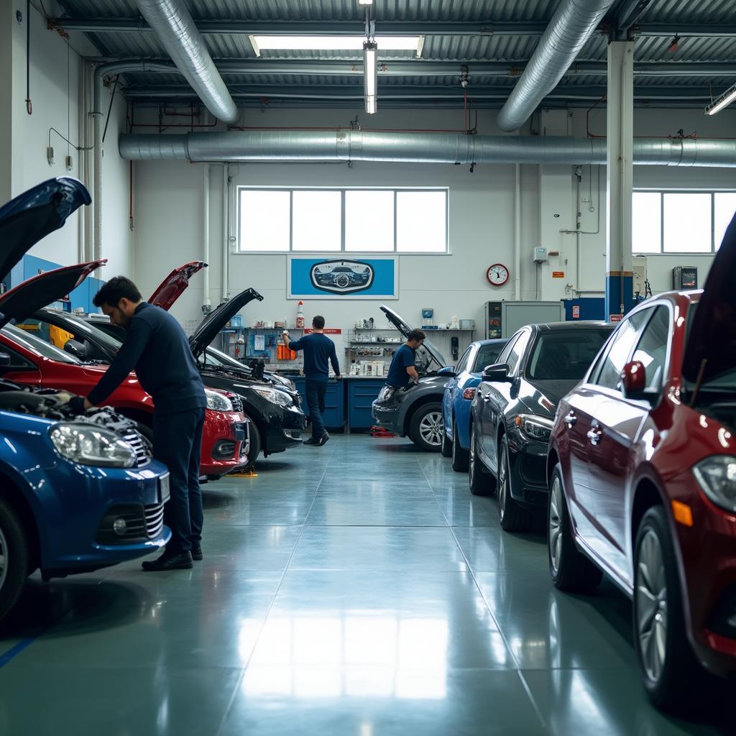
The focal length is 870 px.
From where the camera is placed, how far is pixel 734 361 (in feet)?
9.29

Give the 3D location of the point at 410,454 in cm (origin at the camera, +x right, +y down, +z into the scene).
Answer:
(58, 118, 1183)

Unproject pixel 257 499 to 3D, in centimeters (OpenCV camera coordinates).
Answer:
(-98, 117, 771)

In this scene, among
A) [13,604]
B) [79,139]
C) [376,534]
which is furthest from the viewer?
[79,139]

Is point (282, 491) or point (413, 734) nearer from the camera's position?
point (413, 734)

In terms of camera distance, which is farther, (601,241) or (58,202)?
(601,241)

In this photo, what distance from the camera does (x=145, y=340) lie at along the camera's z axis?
4.71 m

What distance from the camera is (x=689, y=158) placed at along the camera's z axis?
623 inches

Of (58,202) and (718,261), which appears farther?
(58,202)

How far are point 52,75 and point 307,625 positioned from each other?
1099 cm

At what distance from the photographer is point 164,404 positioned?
4.90 meters

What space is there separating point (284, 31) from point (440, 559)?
948 cm

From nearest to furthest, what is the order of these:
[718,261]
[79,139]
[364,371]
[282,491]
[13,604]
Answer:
[718,261] → [13,604] → [282,491] → [79,139] → [364,371]

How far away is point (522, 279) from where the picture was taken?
55.6ft

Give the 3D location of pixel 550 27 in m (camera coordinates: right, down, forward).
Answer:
(2.34, -4.36, 11.12)

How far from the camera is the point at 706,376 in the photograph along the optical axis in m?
2.92

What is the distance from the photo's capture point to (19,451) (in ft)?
12.1

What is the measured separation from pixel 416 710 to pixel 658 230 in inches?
623

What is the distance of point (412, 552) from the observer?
5.53 meters

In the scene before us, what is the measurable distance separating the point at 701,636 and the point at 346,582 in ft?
8.40

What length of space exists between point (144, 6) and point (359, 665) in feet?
29.7

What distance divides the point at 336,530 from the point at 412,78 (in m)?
11.6

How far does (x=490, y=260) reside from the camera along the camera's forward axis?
17031mm
